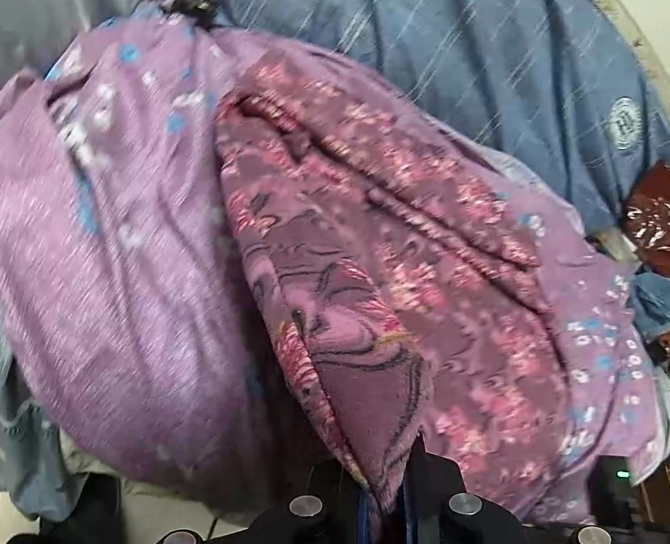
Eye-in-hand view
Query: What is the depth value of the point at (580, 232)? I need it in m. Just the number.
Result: 0.77
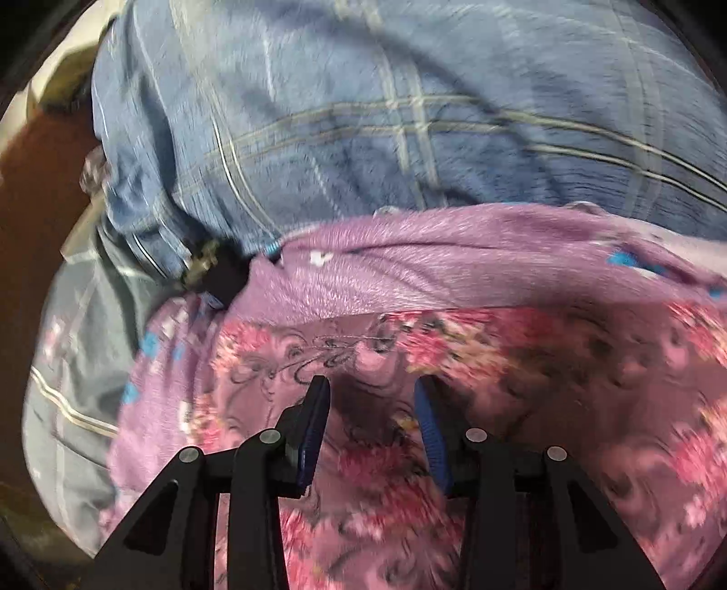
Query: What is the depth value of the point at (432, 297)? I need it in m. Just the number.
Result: 0.15
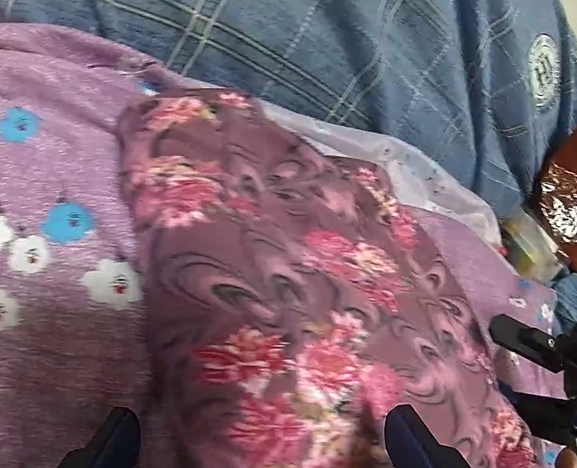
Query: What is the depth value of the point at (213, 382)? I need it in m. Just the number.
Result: 0.12
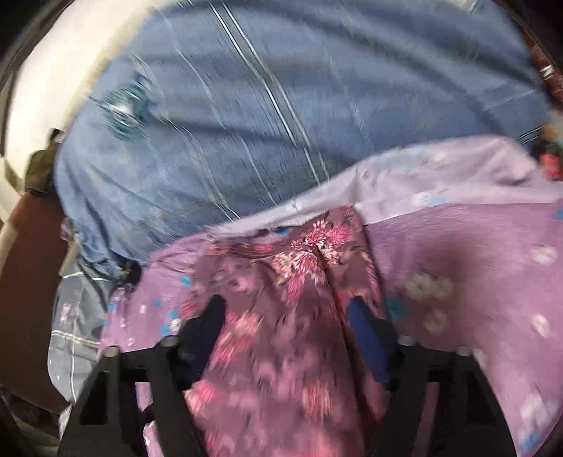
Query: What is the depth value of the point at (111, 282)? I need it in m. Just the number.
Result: 0.45
